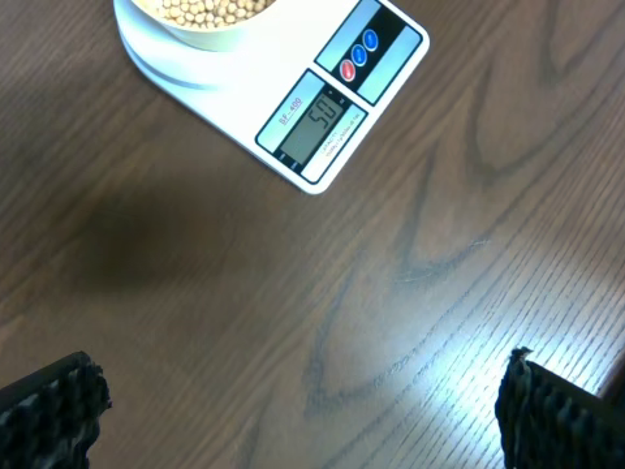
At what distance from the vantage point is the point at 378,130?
32.4 cm

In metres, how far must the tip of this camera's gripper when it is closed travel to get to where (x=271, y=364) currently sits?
0.22

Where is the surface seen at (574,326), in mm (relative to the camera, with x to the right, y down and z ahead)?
(191, 67, 309)

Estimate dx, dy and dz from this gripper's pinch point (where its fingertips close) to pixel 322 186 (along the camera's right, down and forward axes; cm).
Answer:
(1.0, -6.8, 20.9)

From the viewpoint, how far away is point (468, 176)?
32.1 centimetres

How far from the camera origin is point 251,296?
0.31 m

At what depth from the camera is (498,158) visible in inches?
12.69

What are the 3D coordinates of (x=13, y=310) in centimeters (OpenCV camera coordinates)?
(-22.2, 5.7, 30.7)

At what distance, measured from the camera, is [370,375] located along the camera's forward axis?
0.996 ft

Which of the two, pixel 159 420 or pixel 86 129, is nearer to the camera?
pixel 159 420

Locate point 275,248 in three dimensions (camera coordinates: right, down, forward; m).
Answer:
(-0.027, 0.010, 0.314)

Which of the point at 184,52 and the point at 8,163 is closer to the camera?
the point at 184,52

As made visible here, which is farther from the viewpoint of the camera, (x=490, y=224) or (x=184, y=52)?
(x=490, y=224)

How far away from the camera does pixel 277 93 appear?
0.30m

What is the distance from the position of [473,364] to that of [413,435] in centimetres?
6.6

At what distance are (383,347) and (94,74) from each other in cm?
30.5

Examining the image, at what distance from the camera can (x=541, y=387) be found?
0.09 m

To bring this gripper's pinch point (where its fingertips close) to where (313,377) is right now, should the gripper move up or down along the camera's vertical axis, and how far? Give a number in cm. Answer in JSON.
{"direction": "down", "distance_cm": 6.8}

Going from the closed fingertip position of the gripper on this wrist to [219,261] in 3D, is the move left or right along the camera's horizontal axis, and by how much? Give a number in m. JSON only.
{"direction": "left", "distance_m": 0.066}

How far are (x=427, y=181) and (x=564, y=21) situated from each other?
172 mm

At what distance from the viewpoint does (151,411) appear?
0.30 m

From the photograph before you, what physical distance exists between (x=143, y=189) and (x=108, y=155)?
3.9 centimetres

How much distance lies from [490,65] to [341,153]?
0.460 ft

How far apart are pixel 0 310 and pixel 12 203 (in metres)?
0.08

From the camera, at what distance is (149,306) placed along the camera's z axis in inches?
12.13
